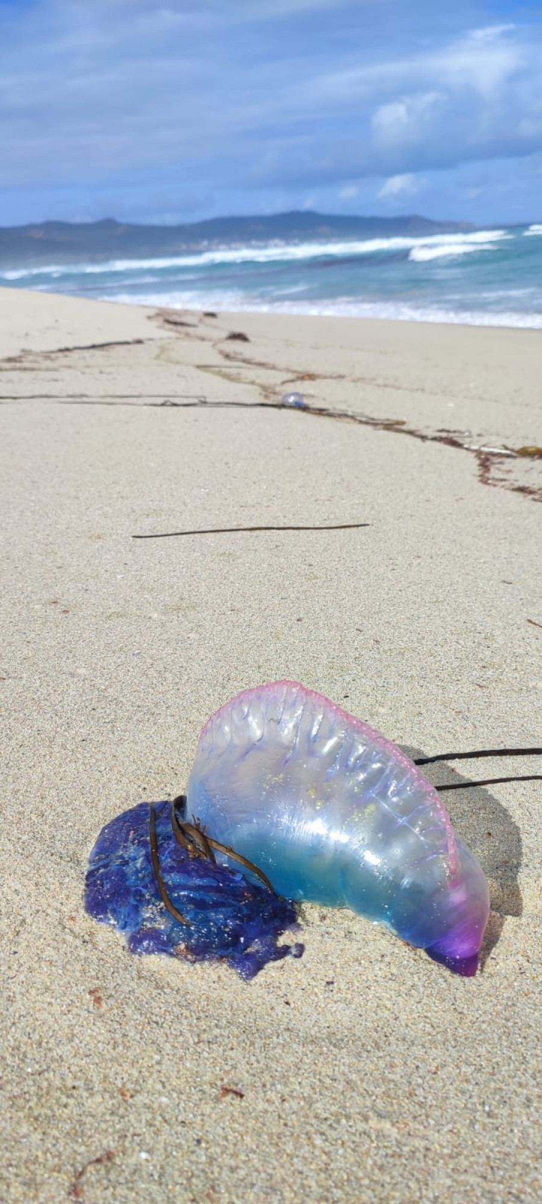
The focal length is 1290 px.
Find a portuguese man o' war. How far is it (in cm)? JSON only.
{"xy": [288, 840], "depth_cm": 55.9}
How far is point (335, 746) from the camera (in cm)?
55.9
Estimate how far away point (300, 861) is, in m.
0.560
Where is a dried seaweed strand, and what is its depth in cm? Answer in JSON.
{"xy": [256, 527], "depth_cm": 102.7}
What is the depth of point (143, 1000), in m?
0.530
